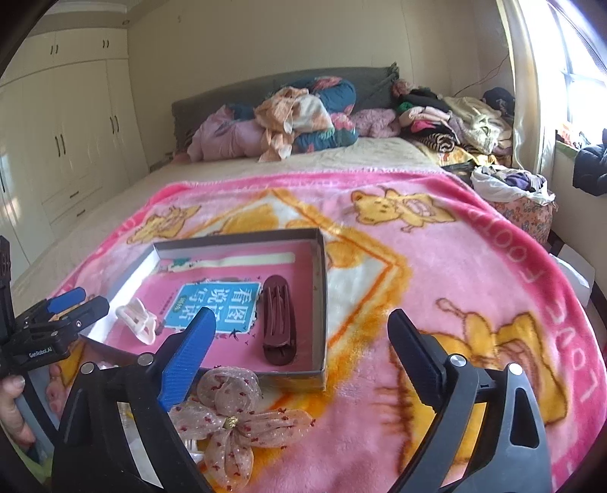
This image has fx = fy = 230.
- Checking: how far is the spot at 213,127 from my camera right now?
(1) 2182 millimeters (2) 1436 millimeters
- (2)
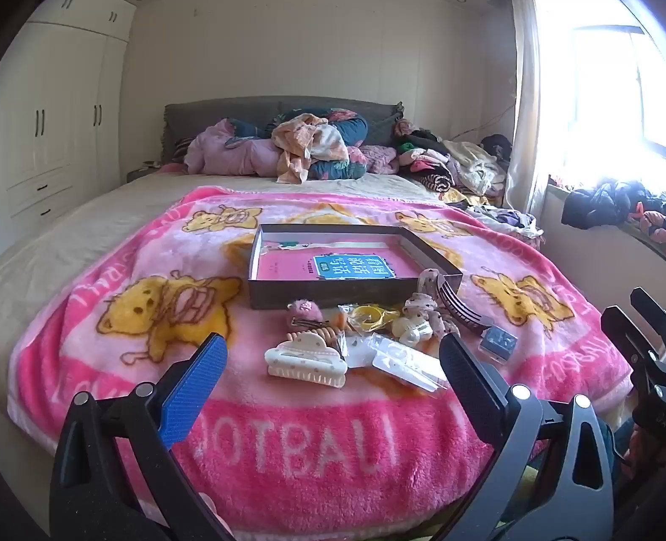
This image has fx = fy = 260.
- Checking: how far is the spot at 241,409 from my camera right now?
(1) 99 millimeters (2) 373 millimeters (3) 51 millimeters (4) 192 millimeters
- (4)
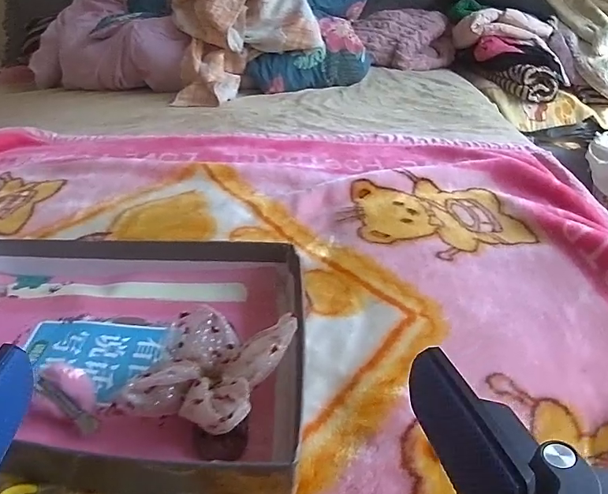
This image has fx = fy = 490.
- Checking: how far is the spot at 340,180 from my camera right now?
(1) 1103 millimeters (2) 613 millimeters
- (2)
